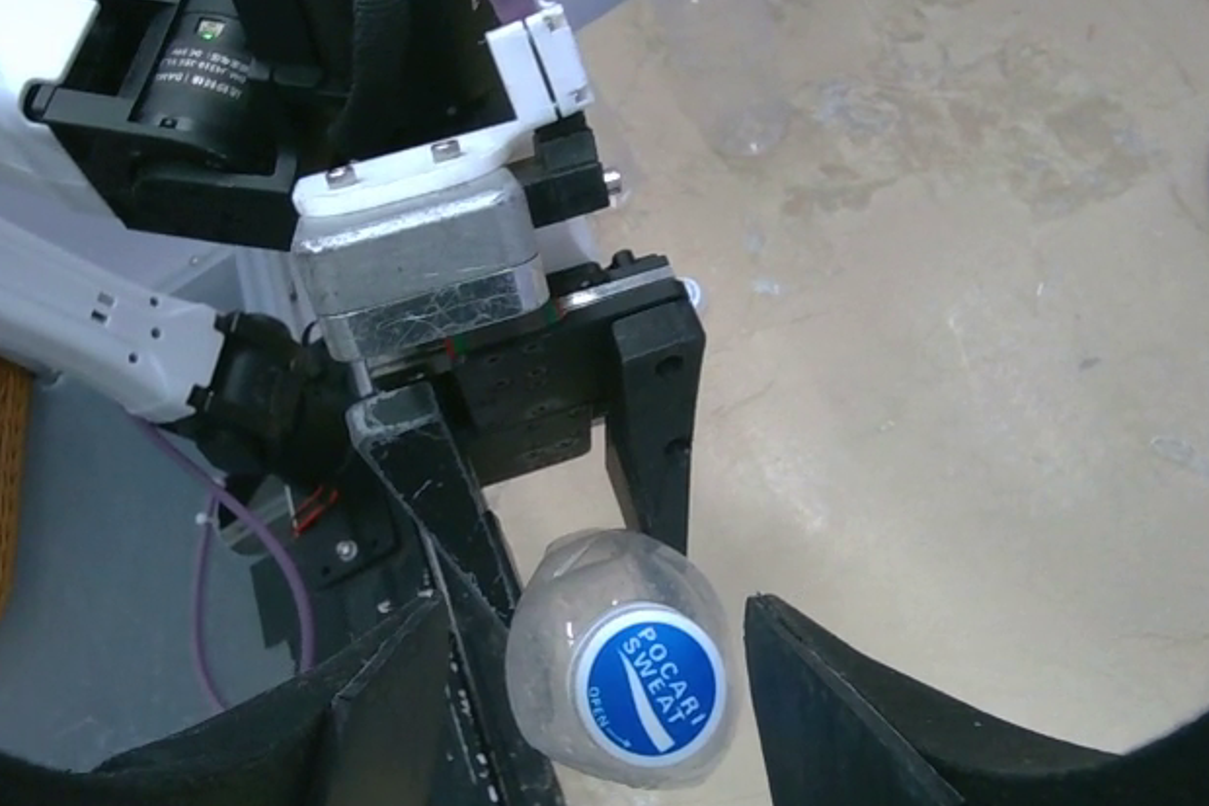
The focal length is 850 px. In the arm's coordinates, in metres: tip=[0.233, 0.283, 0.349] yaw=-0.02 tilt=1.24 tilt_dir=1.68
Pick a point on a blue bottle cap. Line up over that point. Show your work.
Blue bottle cap: pixel (648, 668)
Where the gripper would land: (833, 765)
Gap right in the picture ≈ 0.002 m
Gap up in the picture ≈ -0.006 m, after correcting for the viewing angle (in raw pixels, the point is above the landing spot)
Picture right, in the arm's axes = (cos(yaw), sin(yaw)) = (cos(-0.02), sin(-0.02)) = (1.000, -0.020)
Picture up, in the arm's axes = (-sin(yaw), cos(yaw)) = (0.020, 1.000)
Move = gap right × picture right + gap up × picture up = 0.002 × (1.000, -0.020) + (-0.006) × (0.020, 1.000) = (0.002, -0.006) m
Goal = tip + move = (0.233, 0.283) + (0.002, -0.006) = (0.235, 0.277) m
Distance to move = √(0.002² + (-0.006)²) = 0.006 m
Lined up before the move (within 0.02 m)? 0.006 < 0.02, so yes
